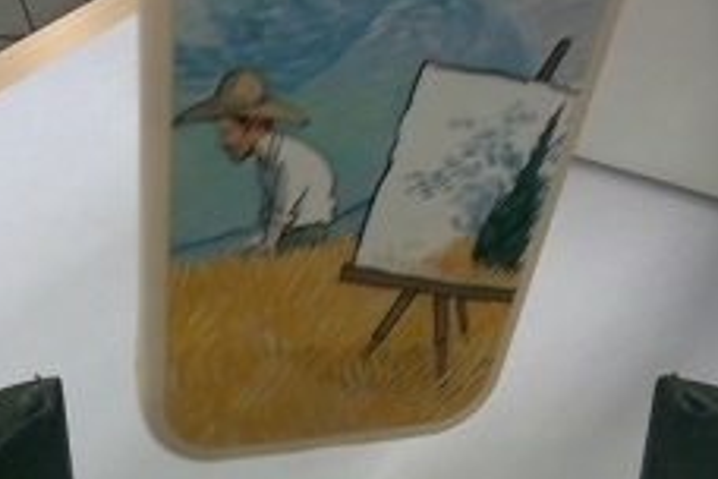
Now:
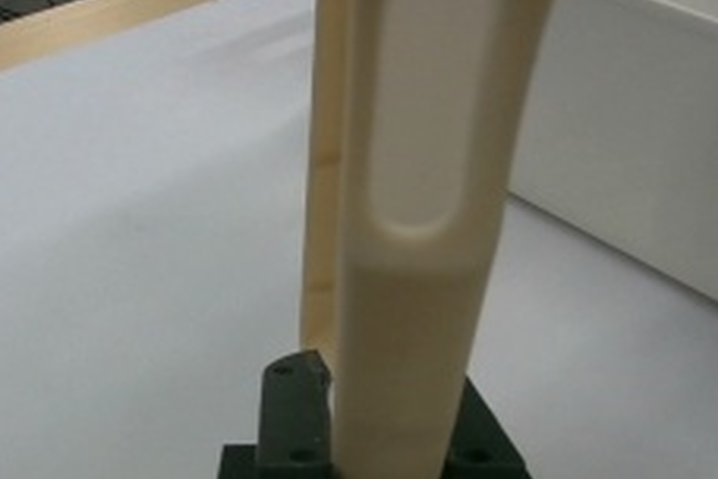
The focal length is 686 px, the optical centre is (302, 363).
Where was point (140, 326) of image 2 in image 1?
[109, 304]
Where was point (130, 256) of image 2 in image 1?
[96, 246]
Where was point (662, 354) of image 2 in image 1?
[600, 236]
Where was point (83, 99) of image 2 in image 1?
[43, 118]
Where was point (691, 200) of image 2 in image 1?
[597, 82]
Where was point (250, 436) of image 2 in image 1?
hidden
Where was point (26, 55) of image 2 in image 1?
out of view
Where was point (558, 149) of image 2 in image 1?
hidden
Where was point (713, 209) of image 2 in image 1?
[619, 86]
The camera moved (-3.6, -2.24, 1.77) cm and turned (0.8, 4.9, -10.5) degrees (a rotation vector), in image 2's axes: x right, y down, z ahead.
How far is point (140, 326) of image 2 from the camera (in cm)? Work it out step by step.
In image 1: (109, 304)
Lens distortion: small
With the camera's turn undone = (109, 304) rotated by (-0.8, -4.9, 10.5) degrees = (58, 272)
Disparity in x = 58 − 140 = -82 px
Pixels from centre = 58 − 302 = -244 px
Depth = (focal length × move right − pixels from centre × move ahead) / disparity = (686 × (-3.6) − (-244) × 1.77) / (-82) = (-2469.6 − (-431.88)) / (-82) = -2037.72 / (-82) = 24.9 cm
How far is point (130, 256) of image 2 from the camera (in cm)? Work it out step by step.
In image 1: (96, 246)
Lens distortion: small
With the camera's turn undone = (96, 246) rotated by (-0.8, -4.9, 10.5) degrees = (56, 211)
Disparity in x = 56 − 130 = -74 px
Pixels from centre = 56 − 302 = -246 px
Depth = (focal length × move right − pixels from centre × move ahead) / disparity = (686 × (-3.6) − (-246) × 1.77) / (-74) = (-2469.6 − (-435.42)) / (-74) = -2034.18 / (-74) = 27.5 cm
